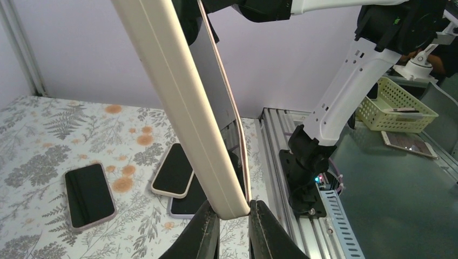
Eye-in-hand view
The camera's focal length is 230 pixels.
### find the forward offset of the phone at [91, 206] from the fingertips along the gripper's axis
Answer in cm. Number only.
25.9

### left or right of the gripper, the phone at [91, 206]?
left

